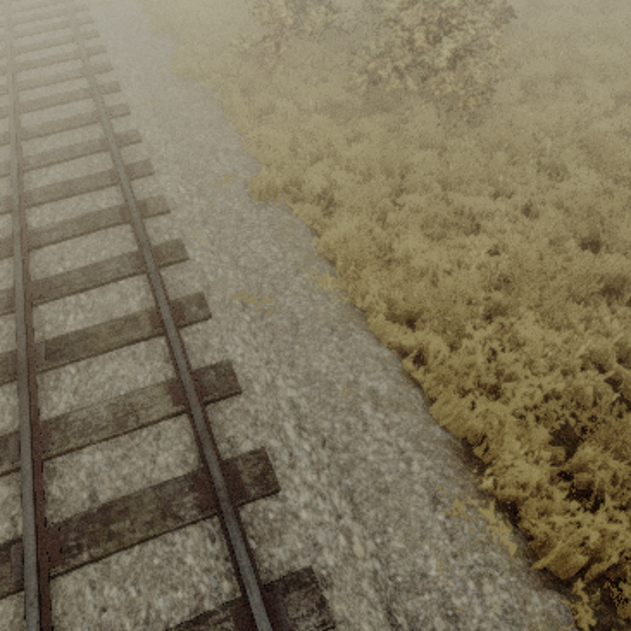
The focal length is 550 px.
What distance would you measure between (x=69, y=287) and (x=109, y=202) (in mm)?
1738

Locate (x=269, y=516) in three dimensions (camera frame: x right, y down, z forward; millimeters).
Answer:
(-404, 1621, 4780)

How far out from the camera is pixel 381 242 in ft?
24.9

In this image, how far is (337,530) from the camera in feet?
15.6

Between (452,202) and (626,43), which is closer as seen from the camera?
(452,202)

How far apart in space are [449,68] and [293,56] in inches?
128

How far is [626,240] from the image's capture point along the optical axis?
7.49 m

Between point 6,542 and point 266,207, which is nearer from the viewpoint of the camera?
point 6,542

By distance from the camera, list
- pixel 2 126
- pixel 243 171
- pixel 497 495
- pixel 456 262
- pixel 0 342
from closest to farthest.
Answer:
pixel 497 495
pixel 0 342
pixel 456 262
pixel 243 171
pixel 2 126

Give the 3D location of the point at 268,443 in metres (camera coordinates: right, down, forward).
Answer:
(-0.46, 1.14, 5.19)

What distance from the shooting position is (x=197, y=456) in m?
5.09

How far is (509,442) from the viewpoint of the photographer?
5591 millimetres

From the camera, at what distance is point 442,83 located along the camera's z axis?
9254mm

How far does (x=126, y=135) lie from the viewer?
339 inches

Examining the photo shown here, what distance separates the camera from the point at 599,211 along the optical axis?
24.7ft

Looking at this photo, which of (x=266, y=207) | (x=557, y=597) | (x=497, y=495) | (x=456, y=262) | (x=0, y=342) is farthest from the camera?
(x=266, y=207)

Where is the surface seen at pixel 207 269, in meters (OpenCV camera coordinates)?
(-1.33, -0.58, 6.64)

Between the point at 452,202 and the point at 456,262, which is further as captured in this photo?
the point at 452,202

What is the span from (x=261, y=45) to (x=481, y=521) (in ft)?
33.3

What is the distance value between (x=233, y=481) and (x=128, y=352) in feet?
6.18

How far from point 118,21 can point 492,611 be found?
1395 cm

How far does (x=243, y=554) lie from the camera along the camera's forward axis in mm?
4352

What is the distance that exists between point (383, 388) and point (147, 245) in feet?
10.7
